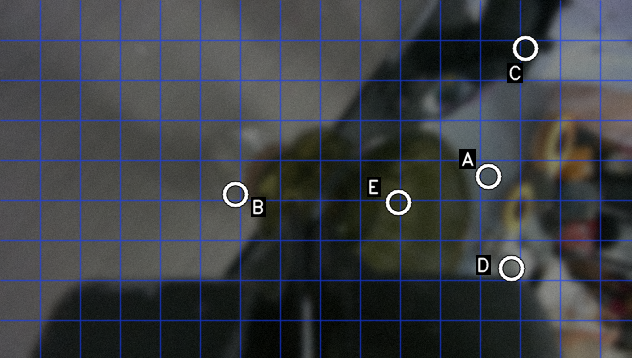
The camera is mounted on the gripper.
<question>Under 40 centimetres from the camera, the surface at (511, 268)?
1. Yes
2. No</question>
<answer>2</answer>
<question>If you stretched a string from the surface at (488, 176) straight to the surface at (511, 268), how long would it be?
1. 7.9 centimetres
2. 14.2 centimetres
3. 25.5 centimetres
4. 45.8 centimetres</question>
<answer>3</answer>
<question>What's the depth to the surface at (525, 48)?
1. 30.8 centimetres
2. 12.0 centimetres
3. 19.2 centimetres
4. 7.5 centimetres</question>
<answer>1</answer>
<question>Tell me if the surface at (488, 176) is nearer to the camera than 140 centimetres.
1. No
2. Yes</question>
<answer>2</answer>
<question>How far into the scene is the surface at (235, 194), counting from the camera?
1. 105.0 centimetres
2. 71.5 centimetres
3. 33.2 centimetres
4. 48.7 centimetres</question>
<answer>3</answer>
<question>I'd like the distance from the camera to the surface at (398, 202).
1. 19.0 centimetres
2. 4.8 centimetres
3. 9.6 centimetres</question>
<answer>1</answer>
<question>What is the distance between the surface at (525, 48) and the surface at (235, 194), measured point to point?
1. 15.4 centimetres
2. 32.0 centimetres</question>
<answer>2</answer>
